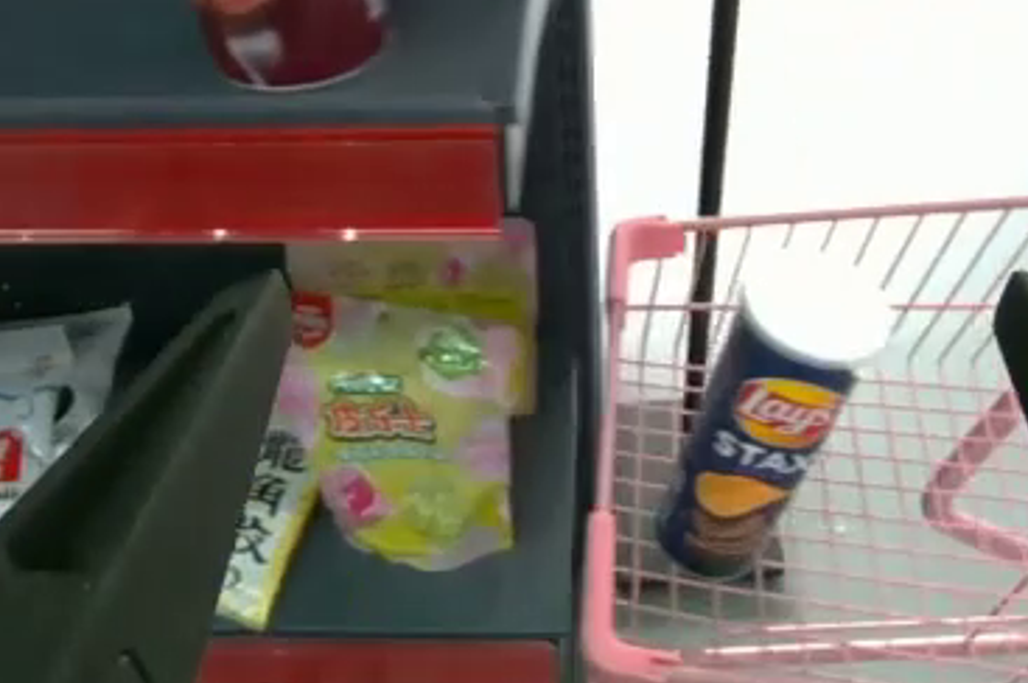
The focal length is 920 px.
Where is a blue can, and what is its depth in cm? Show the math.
Position in the image: (810, 331)
Edge pixels: (708, 385), (819, 450)
Size in pixels = sqrt((819 - 708)**2 + (450 - 385)**2) = 129 px
Real size ~ 6.2 cm
Distance = focal length * real size / size in pixels = 920 * 6.2 / 129 = 44.2 cm
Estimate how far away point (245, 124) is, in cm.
32.1
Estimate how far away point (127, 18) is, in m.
0.375
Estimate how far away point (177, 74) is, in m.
0.337
